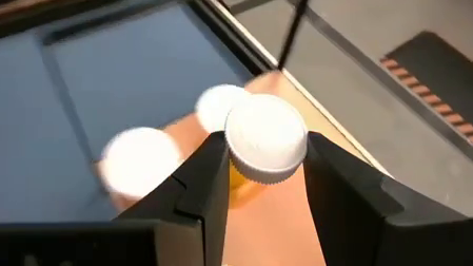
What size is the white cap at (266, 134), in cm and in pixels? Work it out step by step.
Physical size ≈ 2.6 cm
Edges: (266, 94), (266, 183)
Apparent size = 183 - 94 = 89 px
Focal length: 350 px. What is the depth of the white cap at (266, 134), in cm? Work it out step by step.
Distance = focal length × physical size / apparent size = 350 × 2.6 / 89 = 10.2 cm
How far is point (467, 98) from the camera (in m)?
1.662
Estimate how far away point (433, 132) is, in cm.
150.8
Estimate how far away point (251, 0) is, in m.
1.880
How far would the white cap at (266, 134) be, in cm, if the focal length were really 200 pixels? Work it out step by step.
Distance = focal length × physical size / apparent size = 200 × 2.6 / 89 = 5.8 cm
